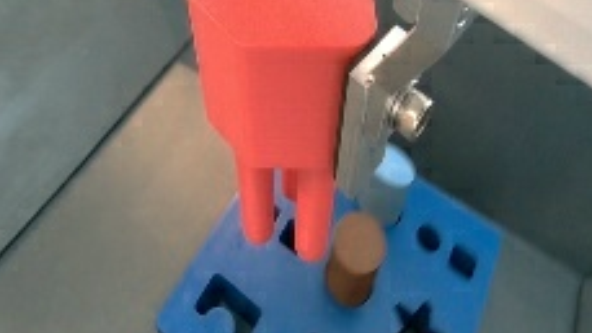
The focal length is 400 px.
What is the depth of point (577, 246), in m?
0.40
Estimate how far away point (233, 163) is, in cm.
46.8
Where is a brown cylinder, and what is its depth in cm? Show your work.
Pixel: (360, 241)
Edges: (332, 254), (379, 266)
Size in the image = √((379 - 332)² + (266 - 254)²) = 49 px
Actual size ≈ 3.6 cm
Depth = focal length · actual size / size in the image = 400 · 3.6 / 49 = 29.4 cm
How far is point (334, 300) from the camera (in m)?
0.35
